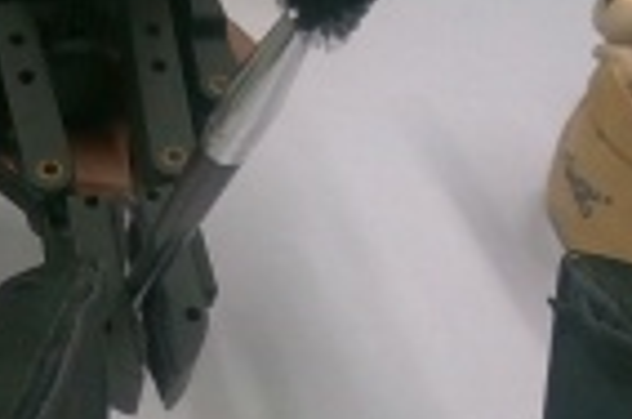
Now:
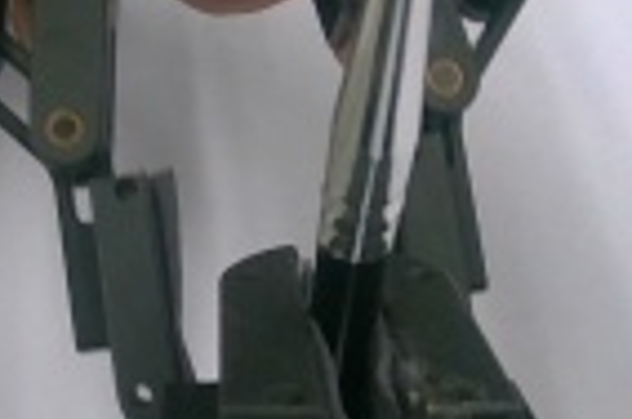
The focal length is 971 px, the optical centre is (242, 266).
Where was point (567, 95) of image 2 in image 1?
[326, 275]
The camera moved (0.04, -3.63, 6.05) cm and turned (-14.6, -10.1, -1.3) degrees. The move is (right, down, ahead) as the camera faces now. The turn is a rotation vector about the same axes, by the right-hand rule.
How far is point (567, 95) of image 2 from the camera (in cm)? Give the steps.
Match in image 1: (326, 275)
Lens distortion: small
Corrected for the turn = (326, 275) rotated by (14.6, 10.1, 1.3) degrees = (512, 22)
Parallax in y = 22 − 95 = -73 px
Pixels from centre = 22 − 266 = -244 px
Depth = (focal length × move down − pixels from centre × move ahead) / parallax = (971 × (-3.63) − (-244) × 6.05) / (-73) = (-3524.73 − (-1476.2)) / (-73) = -2048.53 / (-73) = 28.1 cm
